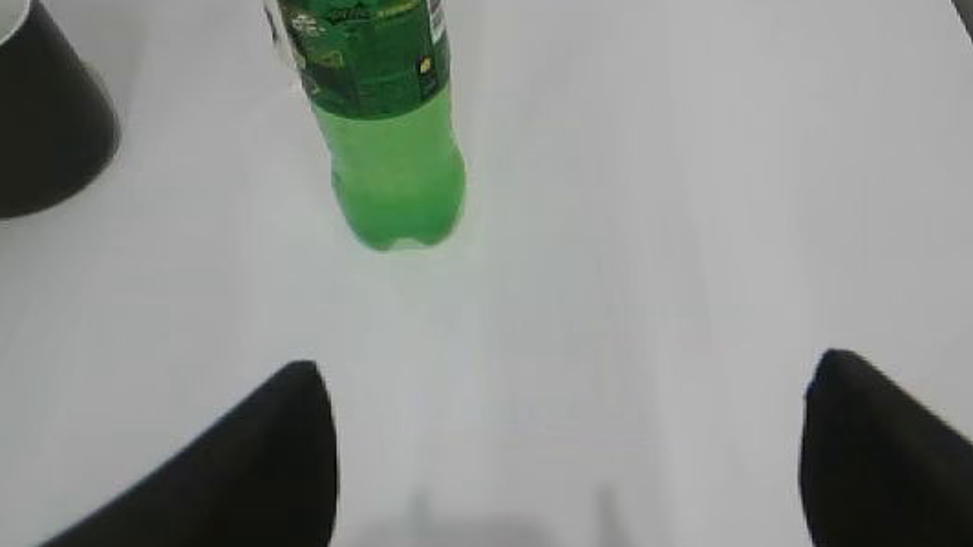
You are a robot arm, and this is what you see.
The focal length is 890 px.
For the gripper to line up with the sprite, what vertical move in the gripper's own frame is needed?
up: 5 millimetres
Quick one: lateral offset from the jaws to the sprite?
left: 67 millimetres
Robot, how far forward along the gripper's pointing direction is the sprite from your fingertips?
~203 millimetres
